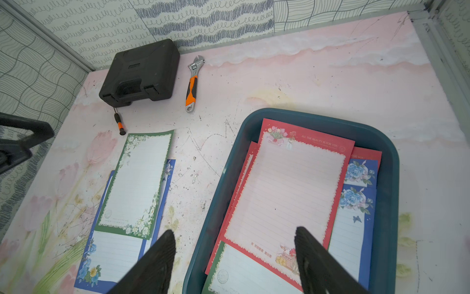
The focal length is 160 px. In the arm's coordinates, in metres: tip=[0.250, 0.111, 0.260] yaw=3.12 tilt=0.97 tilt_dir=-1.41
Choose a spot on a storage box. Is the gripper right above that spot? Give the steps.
Storage box: pixel (330, 119)
Going straight down, the gripper lands at: (266, 236)
Gap right in the image ≈ 0.128 m
Gap up in the image ≈ 0.168 m
Image right, in the arm's axes = (cos(yaw), sin(yaw)) = (cos(3.12), sin(3.12)) = (-1.000, 0.022)
Image up, in the arm's axes = (-sin(yaw), cos(yaw)) = (-0.022, -1.000)
Move = gap right · image right + gap up · image up = 0.128 · (-1.000, 0.022) + 0.168 · (-0.022, -1.000) = (-0.132, -0.165) m
Target = tip + move = (0.250, 0.111) + (-0.132, -0.165) = (0.118, -0.054) m
Length of the move = √((-0.132)² + (-0.165)²) = 0.211 m
Lined up (within 0.02 m)? 0.211 ≥ 0.02, so no
